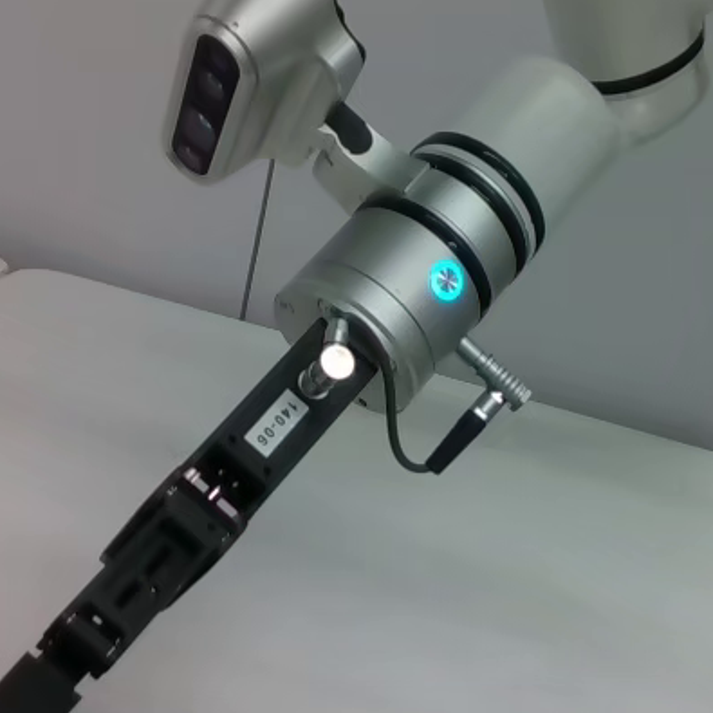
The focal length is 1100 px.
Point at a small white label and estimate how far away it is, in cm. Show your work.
Location: (277, 423)
Opposite edges: (254, 449), (299, 397)
Span in pixels = sqrt((299 - 254)^2 + (449 - 397)^2) = 69 px
Real span: about 2.2 cm
Depth = focal length * real span / span in pixels = 1100 * 2.2 / 69 = 35.1 cm
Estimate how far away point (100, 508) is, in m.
0.51
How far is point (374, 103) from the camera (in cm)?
75.9
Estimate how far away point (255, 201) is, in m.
0.79
